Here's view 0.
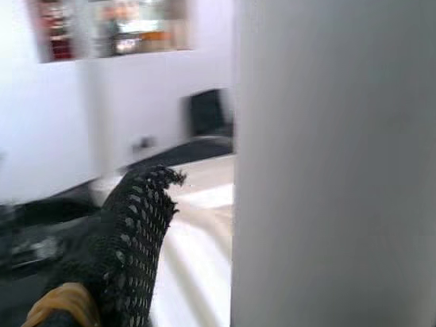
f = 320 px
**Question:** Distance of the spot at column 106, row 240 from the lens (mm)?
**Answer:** Approx. 60 millimeters

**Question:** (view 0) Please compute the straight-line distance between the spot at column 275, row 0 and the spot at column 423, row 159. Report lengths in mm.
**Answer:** Approx. 45 millimeters

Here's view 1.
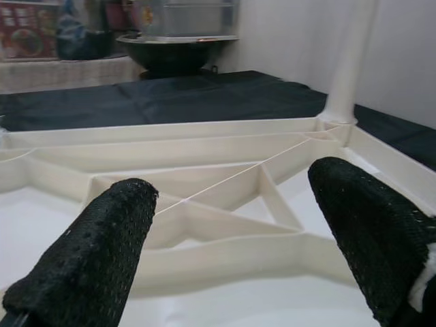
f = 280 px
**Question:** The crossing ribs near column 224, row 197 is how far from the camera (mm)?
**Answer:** Approx. 238 millimeters

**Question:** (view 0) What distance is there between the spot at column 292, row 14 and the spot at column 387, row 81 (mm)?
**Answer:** Approx. 23 millimeters

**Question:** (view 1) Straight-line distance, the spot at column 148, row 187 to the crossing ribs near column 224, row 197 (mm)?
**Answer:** Approx. 143 millimeters

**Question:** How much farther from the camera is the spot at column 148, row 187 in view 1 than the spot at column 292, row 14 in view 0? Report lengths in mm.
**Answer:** 33 millimeters

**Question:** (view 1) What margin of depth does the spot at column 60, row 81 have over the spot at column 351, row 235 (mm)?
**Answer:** Approx. 938 millimeters

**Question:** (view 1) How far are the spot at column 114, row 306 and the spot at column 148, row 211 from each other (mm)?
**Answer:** Approx. 34 millimeters

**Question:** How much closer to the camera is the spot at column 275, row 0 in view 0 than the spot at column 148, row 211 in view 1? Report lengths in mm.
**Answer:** 28 millimeters

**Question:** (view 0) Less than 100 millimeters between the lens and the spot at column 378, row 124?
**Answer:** Yep

